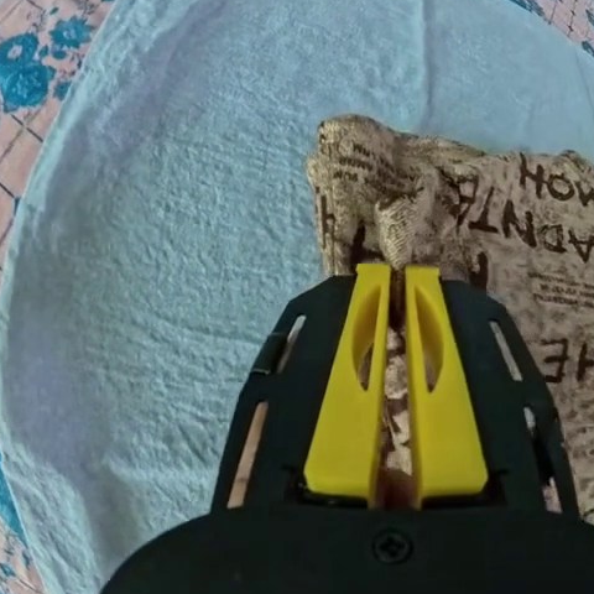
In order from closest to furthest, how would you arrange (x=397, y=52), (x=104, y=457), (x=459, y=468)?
1. (x=459, y=468)
2. (x=104, y=457)
3. (x=397, y=52)

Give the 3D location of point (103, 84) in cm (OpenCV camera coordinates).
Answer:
(-16.8, -16.3, 23.8)

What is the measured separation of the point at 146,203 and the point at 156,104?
0.275 feet

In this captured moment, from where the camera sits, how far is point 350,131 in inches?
8.92

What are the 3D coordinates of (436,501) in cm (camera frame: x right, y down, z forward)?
(2.5, 4.1, 5.9)

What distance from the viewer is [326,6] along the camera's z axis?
0.30 meters

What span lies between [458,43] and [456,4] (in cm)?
8.6

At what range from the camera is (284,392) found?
8.2 cm

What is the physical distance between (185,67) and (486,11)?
0.44 metres

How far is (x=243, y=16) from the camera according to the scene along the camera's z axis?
281mm

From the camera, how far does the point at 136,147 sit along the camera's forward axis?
25.4 centimetres

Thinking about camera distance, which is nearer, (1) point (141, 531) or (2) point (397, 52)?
(1) point (141, 531)

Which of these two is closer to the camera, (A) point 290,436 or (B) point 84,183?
(A) point 290,436

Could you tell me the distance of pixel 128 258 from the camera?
0.25 metres

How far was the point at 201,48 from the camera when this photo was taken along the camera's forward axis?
0.27 m

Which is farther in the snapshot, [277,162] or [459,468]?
[277,162]

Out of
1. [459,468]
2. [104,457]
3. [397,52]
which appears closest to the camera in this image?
[459,468]

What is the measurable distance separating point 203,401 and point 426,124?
323mm

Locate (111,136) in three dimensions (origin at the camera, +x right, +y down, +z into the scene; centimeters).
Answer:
(-15.1, -11.8, 24.5)

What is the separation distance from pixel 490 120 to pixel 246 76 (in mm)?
276

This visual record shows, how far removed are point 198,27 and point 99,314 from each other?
0.26 meters

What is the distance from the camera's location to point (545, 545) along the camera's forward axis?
3.9 cm

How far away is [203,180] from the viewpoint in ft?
0.88
